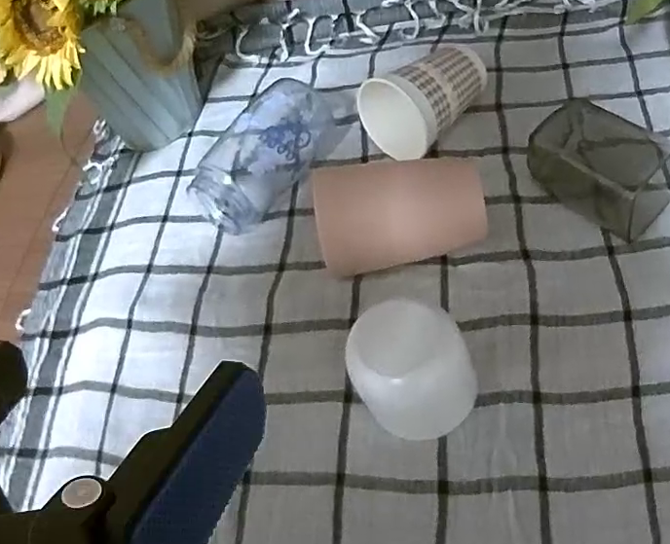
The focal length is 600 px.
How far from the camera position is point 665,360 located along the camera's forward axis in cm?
31.7

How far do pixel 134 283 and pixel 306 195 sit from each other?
6.34 inches

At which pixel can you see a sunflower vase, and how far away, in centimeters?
[139, 89], 51.9 centimeters

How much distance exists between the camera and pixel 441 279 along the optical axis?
15.70 inches

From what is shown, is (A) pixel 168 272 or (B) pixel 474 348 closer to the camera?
(B) pixel 474 348

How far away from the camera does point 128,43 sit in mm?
474

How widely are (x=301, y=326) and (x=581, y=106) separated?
0.818 feet

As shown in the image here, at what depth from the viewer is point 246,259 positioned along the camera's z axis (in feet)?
1.509

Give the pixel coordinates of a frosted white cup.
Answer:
(410, 365)

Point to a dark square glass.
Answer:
[603,167]

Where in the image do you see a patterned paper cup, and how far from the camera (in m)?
(419,98), 0.425 m

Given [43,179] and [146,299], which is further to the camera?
[43,179]

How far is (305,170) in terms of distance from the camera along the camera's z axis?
478 millimetres

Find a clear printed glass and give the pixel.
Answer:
[263,153]

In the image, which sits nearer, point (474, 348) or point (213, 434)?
point (213, 434)

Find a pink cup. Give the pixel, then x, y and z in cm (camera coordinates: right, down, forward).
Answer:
(396, 213), at (3.8, -3.6, 37.2)

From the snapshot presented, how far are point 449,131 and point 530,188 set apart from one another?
93 mm

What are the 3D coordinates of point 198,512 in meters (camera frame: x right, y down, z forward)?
(-0.025, 0.041, 0.097)

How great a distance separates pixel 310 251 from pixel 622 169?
230 mm

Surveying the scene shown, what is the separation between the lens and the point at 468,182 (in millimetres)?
369

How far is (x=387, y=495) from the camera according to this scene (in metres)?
0.326

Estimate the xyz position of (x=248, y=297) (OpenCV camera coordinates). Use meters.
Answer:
(-0.063, 0.019, 0.436)

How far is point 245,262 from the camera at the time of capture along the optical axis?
1.504ft
